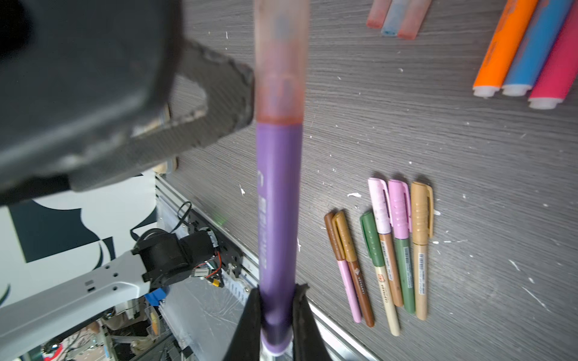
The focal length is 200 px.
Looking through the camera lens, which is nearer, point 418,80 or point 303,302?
point 303,302

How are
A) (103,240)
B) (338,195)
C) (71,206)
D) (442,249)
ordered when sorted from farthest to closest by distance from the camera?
(103,240), (71,206), (338,195), (442,249)

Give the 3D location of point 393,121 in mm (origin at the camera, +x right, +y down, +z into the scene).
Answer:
(117, -57, 204)

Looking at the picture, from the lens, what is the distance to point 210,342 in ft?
1.86

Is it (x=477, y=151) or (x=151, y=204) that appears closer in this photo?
(x=477, y=151)

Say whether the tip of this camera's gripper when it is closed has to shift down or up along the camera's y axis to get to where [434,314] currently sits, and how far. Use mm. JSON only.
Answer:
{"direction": "down", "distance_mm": 77}

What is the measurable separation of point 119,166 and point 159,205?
2.157 feet

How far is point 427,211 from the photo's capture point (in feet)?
0.63

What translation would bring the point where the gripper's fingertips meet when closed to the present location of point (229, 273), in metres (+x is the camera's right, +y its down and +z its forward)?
(-0.102, 0.133, 0.339)

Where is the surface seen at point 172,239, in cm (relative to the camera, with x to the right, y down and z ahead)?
(-19.8, 10.1, 38.1)

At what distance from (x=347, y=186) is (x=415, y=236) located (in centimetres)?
8.2

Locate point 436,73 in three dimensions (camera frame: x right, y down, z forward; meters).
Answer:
(0.140, -0.090, 0.177)

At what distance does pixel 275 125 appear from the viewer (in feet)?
0.20

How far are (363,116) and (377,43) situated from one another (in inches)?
2.61

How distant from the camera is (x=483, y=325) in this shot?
0.18 meters

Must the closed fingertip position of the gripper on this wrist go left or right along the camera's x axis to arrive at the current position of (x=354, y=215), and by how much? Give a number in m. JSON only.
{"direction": "right", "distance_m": 0.095}

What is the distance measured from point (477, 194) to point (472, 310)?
0.337 ft

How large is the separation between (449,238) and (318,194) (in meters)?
0.14

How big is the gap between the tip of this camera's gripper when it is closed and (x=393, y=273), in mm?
182

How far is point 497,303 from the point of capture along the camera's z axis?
6.94 inches

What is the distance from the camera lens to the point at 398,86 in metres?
0.20

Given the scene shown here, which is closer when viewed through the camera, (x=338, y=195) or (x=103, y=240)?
(x=338, y=195)

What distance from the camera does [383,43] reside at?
19.9 centimetres

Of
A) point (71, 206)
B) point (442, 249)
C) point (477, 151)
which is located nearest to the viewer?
point (477, 151)

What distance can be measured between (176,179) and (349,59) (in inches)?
19.13

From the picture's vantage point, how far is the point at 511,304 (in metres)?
0.17

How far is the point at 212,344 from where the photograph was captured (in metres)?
0.56
